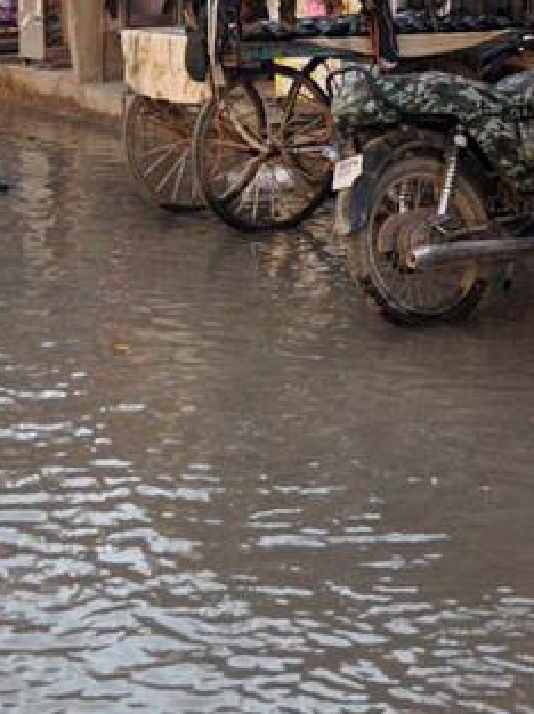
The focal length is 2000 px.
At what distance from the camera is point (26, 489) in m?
5.94

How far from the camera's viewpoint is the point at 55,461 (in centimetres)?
623

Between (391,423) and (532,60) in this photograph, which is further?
(532,60)

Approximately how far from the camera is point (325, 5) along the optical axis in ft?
37.6

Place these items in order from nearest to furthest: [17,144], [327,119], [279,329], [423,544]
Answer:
1. [423,544]
2. [279,329]
3. [327,119]
4. [17,144]

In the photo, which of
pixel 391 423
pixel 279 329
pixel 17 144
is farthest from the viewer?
pixel 17 144

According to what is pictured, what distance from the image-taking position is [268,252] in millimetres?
9732

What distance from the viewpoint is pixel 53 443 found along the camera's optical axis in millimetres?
6423

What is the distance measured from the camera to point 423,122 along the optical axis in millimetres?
7900

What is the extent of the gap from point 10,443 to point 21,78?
36.8ft

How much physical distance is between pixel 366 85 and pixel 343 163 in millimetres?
339

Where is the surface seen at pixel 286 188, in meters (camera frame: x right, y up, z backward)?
(0.10, 0.86, -10.27)

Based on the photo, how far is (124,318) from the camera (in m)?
8.27

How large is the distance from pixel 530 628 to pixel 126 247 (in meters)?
5.37

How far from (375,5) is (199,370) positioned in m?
3.12

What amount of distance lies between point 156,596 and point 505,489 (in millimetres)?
1296

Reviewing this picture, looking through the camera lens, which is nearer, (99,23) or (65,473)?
(65,473)

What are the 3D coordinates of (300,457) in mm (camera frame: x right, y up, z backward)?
(101, -308, -6239)

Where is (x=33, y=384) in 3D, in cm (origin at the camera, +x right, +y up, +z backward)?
(-84, -10, -718)

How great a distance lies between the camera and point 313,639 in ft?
15.6

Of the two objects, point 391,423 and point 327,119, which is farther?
point 327,119

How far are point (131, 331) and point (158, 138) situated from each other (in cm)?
320

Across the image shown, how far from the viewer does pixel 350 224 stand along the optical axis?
25.6 ft
